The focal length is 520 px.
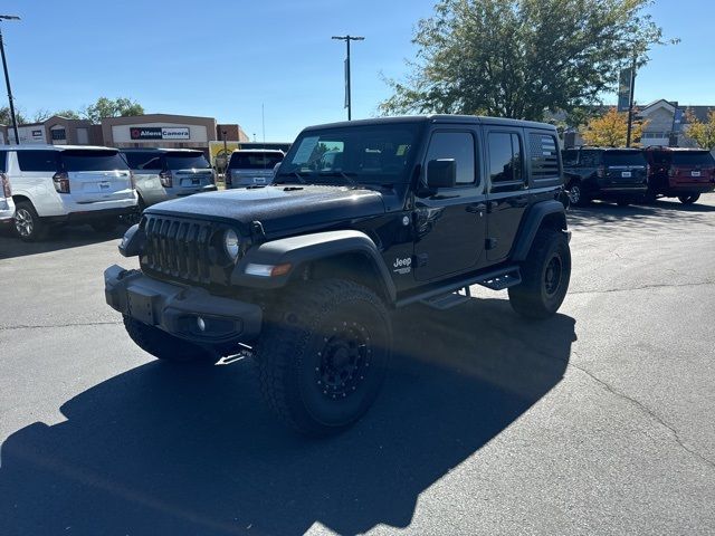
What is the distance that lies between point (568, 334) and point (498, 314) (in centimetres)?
83

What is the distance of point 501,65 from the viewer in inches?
827

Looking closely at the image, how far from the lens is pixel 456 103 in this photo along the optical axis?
22.3m

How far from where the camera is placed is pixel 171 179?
12344mm

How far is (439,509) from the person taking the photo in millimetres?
2549

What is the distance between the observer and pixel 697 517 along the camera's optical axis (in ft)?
8.10

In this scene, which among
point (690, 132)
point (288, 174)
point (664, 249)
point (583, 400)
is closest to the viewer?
point (583, 400)

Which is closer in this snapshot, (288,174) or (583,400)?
(583,400)

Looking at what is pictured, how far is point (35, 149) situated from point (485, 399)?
9.78m

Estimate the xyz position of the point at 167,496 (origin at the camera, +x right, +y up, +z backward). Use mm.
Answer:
(-971, -1165, -2643)

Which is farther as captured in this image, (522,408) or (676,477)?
(522,408)

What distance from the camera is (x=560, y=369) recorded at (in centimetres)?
423

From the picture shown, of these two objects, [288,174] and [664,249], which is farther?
[664,249]

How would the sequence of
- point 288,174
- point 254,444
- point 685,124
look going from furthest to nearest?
point 685,124 → point 288,174 → point 254,444

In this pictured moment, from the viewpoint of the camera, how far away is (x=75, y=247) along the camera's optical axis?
380 inches

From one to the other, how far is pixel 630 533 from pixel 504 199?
3.03 meters

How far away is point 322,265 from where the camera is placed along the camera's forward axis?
11.0ft

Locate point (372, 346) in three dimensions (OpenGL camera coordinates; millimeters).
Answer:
(98, -511, -3365)

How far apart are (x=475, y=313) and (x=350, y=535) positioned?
3673mm

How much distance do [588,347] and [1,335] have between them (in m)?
5.55

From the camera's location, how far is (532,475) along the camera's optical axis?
2.81 metres

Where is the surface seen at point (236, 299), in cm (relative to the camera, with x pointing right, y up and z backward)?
(-72, -19, -308)

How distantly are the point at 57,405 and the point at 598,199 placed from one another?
54.3ft
